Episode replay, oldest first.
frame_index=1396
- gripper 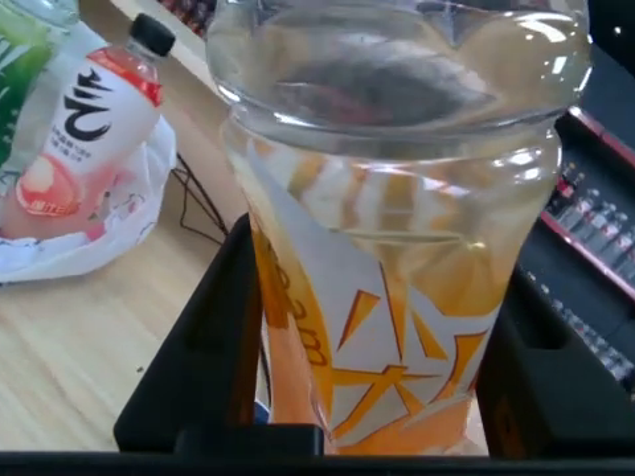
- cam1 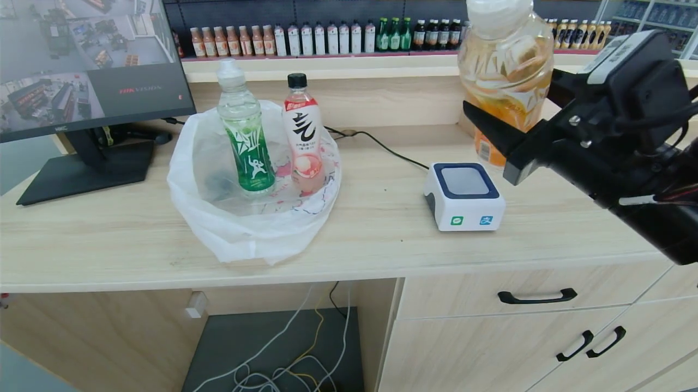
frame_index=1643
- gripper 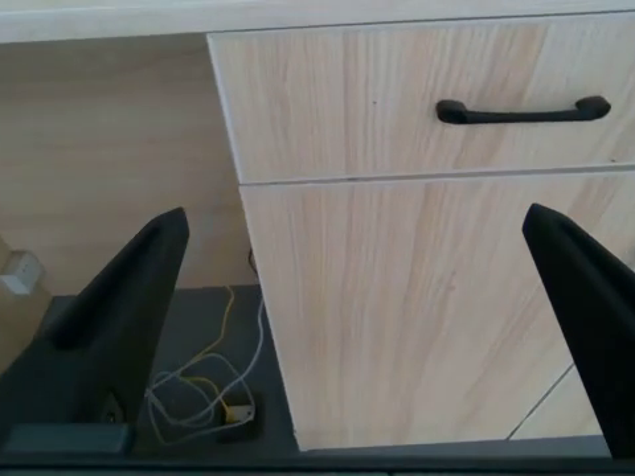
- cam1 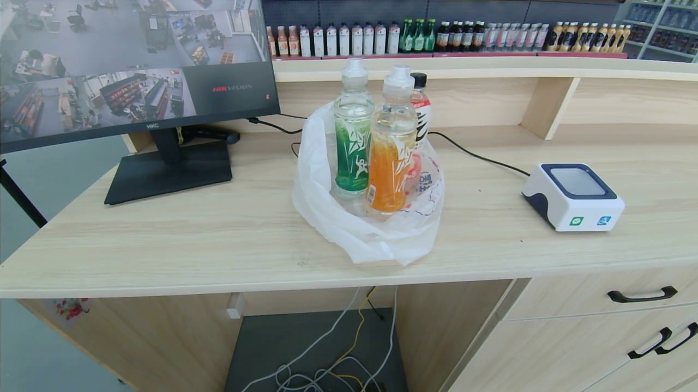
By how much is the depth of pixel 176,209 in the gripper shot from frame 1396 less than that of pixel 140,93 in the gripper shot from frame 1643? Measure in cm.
27.1 cm
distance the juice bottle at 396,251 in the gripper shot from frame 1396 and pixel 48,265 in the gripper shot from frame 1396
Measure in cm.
31.6 cm
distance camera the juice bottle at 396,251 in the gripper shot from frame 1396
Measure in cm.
7.6 cm
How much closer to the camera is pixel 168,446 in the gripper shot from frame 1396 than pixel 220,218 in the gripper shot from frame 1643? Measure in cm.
104.2 cm
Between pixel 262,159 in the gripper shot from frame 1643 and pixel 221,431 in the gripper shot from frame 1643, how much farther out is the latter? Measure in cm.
71.6 cm
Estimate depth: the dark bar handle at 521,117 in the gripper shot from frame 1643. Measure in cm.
31.9 cm
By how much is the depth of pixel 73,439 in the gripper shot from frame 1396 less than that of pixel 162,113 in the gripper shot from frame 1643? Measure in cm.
60.6 cm
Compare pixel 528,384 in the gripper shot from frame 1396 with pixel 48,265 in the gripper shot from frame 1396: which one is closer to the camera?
pixel 528,384 in the gripper shot from frame 1396
